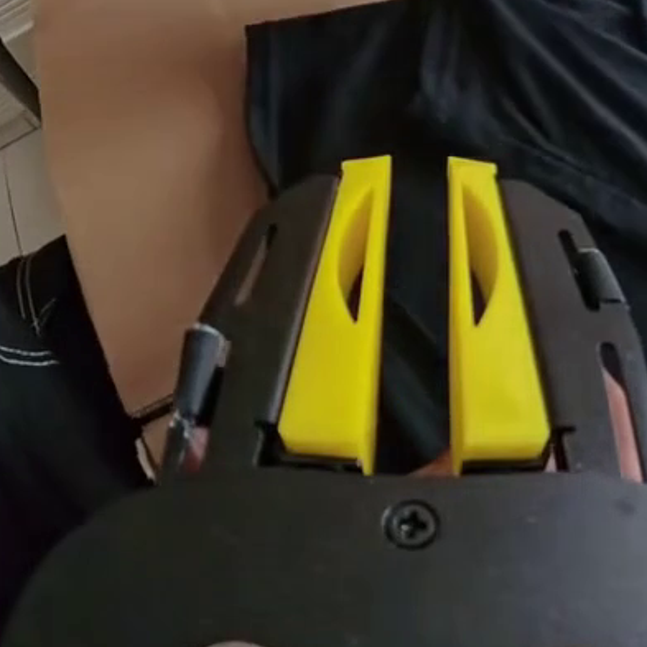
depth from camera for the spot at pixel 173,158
10.2 in
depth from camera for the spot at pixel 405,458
8.8 in
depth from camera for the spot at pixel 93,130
10.5 in
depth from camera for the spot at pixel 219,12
10.8 in
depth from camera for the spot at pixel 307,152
9.4 in
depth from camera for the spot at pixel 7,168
41.3 in
